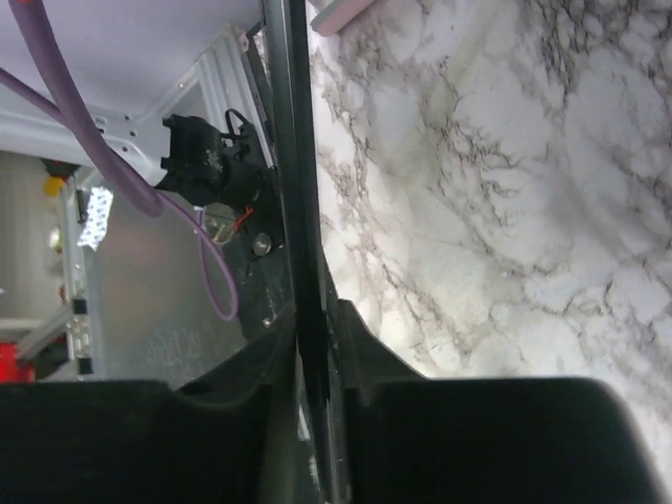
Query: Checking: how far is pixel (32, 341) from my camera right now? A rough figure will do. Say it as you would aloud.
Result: Eight hundred forty-six millimetres.
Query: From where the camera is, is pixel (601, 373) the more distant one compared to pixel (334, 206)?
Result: No.
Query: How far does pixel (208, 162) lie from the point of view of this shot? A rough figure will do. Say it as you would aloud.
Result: Four hundred sixty-four millimetres.
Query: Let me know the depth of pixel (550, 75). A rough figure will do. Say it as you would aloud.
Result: Three hundred seventy-five millimetres.
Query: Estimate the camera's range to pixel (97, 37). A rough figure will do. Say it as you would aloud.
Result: Six hundred twelve millimetres.
